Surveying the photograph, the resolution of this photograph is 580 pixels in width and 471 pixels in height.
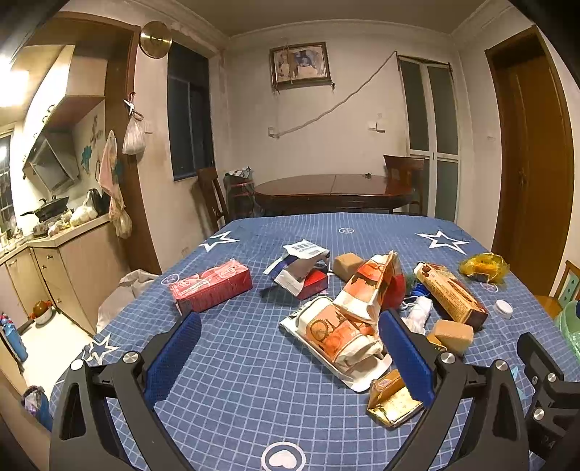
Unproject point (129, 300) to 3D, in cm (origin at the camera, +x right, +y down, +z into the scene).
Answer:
(-106.3, 35.3, 117.0)

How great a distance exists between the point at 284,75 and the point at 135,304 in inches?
92.95

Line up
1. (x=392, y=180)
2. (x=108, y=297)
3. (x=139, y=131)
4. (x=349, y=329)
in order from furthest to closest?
(x=392, y=180) → (x=108, y=297) → (x=139, y=131) → (x=349, y=329)

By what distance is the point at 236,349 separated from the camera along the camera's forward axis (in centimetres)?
24.1

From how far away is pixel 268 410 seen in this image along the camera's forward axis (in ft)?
0.541

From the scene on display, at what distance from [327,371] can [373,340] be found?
0.057 metres

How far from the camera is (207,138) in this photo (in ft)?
6.664

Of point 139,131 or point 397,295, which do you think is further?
point 139,131

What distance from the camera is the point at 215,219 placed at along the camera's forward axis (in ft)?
5.779

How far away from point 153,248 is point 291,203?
3.137 ft

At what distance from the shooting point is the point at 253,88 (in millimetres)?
1910

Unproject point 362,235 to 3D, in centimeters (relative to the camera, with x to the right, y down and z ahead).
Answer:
(18.1, -2.9, 53.6)

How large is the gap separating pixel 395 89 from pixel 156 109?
6.922ft

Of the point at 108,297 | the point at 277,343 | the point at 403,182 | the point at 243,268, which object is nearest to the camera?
the point at 277,343

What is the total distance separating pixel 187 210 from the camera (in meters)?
1.658

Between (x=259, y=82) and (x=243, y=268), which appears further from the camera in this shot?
(x=259, y=82)

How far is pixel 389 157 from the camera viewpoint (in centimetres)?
180.1

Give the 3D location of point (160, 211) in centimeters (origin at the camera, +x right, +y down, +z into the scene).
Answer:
(-89.1, -25.0, 133.7)

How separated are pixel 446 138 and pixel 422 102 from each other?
0.446m

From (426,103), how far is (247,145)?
1.971 meters

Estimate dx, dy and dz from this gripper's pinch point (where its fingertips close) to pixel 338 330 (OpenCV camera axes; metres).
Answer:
(0.051, 0.051, 0.085)

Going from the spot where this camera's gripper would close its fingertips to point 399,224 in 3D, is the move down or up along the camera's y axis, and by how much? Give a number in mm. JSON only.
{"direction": "up", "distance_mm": 99}

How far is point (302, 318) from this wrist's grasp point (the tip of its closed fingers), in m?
0.129

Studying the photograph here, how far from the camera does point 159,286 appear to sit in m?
0.379

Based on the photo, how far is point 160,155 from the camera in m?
1.280

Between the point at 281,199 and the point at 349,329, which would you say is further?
the point at 281,199

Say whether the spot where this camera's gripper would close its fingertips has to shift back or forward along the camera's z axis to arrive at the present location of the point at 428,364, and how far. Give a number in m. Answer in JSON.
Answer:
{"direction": "back", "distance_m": 0.071}
